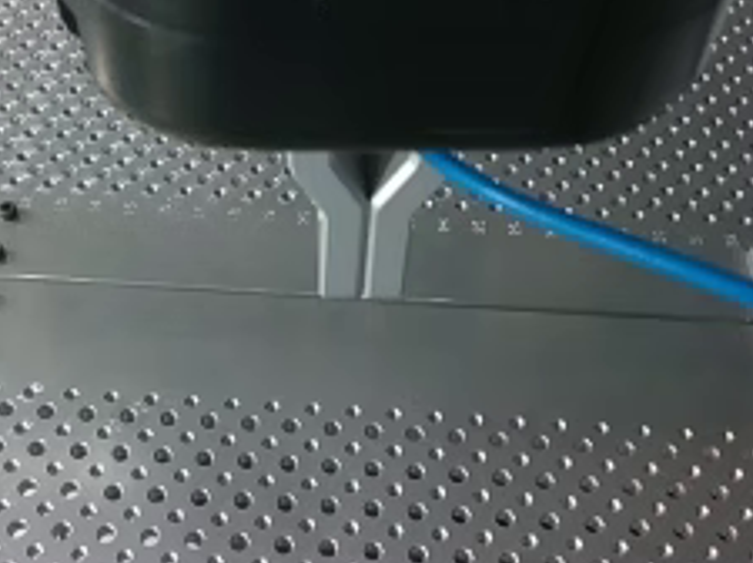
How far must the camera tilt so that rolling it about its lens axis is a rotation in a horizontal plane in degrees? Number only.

38

